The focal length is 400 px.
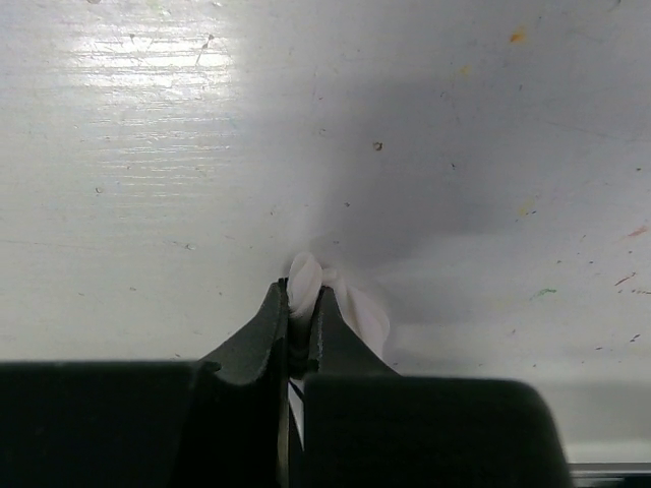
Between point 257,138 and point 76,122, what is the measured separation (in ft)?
0.164

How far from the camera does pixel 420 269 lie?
15.4 centimetres

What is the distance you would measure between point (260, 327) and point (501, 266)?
0.102 meters

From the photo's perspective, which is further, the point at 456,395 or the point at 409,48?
the point at 409,48

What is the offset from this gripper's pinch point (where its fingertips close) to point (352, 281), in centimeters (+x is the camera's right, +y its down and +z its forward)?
(1.7, -0.4, 0.9)

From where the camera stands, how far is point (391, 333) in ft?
0.607

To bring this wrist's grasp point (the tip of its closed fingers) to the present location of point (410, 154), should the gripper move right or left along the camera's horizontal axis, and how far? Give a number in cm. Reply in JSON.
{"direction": "right", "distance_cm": 3.2}

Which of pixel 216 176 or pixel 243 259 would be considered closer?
pixel 216 176

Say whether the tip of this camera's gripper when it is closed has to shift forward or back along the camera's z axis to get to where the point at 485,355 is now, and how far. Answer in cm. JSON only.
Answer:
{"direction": "forward", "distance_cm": 5.1}

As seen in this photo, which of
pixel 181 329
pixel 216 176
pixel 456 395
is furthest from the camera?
pixel 181 329

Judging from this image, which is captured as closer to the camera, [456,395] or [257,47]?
[456,395]

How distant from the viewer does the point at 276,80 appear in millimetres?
103

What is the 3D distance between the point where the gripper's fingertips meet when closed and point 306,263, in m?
0.011

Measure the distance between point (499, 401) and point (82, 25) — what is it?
11.3 centimetres

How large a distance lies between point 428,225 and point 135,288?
11.7 centimetres

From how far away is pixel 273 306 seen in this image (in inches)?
4.60

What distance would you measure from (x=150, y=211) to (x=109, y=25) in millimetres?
57

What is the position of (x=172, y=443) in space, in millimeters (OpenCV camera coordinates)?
(-12, 16, 31)

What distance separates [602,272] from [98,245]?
0.636 ft

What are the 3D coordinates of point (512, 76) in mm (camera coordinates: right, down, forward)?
(49, -44, 103)

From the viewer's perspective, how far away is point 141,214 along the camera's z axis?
133 millimetres

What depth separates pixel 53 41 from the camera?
0.095 m

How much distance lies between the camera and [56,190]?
12.5 cm

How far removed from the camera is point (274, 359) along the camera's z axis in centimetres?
8.1

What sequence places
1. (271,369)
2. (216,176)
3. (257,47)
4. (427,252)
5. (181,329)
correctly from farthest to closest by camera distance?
(181,329), (427,252), (216,176), (257,47), (271,369)

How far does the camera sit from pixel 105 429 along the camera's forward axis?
0.030m

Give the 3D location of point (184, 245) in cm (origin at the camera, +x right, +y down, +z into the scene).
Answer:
(-5.0, 0.0, 14.3)
